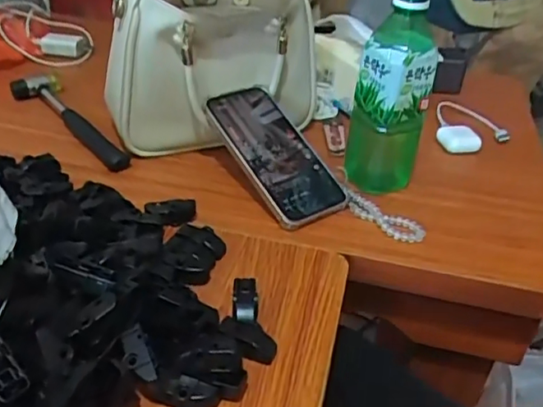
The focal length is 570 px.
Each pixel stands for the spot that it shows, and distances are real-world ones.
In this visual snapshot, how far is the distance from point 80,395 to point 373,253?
10.95 inches

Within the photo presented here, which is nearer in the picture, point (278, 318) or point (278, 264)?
point (278, 318)

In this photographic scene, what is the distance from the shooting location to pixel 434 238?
0.526 metres

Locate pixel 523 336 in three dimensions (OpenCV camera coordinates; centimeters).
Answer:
(23.8, 12.5, 54.0)

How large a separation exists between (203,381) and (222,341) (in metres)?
0.028

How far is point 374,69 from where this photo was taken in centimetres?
51.9

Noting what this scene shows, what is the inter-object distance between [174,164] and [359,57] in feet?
0.860

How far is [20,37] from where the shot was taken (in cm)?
81.6

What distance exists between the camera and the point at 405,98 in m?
0.521

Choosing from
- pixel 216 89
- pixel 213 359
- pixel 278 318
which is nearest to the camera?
pixel 213 359

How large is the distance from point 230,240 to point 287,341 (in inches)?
4.75

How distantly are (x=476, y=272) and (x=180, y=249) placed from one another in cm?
25.6

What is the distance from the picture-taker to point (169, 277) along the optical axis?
1.445 feet

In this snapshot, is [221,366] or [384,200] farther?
[384,200]

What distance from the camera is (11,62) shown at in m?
0.771

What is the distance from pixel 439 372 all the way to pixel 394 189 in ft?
0.653

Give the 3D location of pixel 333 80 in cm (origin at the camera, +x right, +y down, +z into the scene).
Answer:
(7.9, -15.6, 72.2)

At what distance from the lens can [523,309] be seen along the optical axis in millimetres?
496

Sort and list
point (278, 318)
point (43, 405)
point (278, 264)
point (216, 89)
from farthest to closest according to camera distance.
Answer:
point (216, 89), point (278, 264), point (278, 318), point (43, 405)

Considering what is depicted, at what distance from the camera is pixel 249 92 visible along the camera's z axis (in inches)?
23.59

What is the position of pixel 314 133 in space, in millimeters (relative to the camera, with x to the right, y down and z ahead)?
(51, -83, 673)

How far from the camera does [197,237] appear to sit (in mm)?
480

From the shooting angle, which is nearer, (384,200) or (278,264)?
(278,264)
